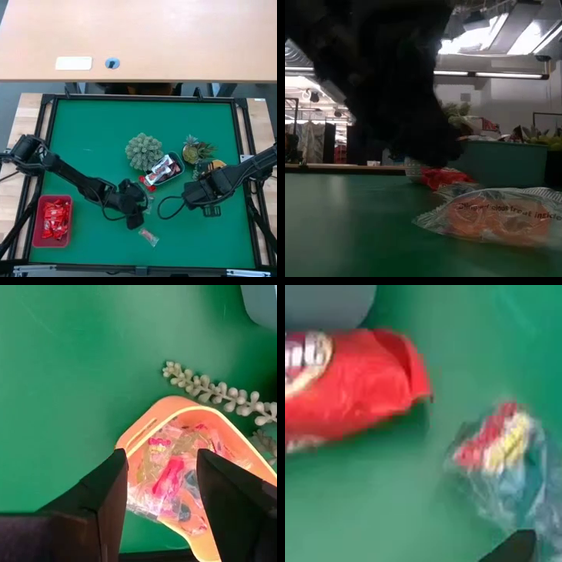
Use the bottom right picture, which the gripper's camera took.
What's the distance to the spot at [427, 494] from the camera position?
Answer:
13.9 cm.
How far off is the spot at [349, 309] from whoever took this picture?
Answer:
14.2 cm.
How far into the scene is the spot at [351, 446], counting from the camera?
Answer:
14.5 cm.
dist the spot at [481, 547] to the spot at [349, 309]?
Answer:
7.1 cm.
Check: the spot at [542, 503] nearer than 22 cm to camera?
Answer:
Yes.
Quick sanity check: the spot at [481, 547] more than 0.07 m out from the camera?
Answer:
Yes.
